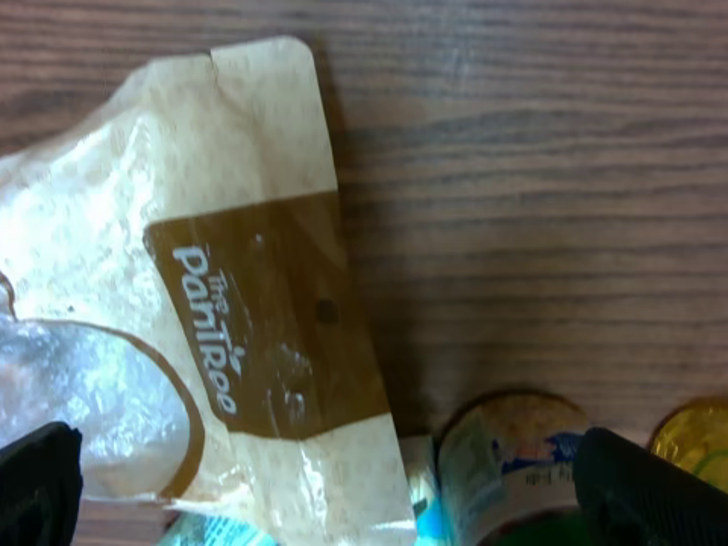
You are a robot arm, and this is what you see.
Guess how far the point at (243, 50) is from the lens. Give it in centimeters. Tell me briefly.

Relative to the camera, the point at (243, 50) sits at a depth of 13.2 cm.

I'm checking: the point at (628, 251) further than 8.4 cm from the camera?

Yes.

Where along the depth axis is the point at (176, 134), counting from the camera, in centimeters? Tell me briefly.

The range from the camera to the point at (176, 134) is 12.8 cm.

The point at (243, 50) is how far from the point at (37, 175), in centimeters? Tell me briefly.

The point at (37, 175) and the point at (243, 50) are 6.8 cm apart.

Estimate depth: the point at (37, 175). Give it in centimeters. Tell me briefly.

The distance between the lens and the point at (37, 175) is 13.3 cm.

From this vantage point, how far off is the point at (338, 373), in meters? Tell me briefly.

The estimated depth of the point at (338, 373) from the camera is 0.142 m.

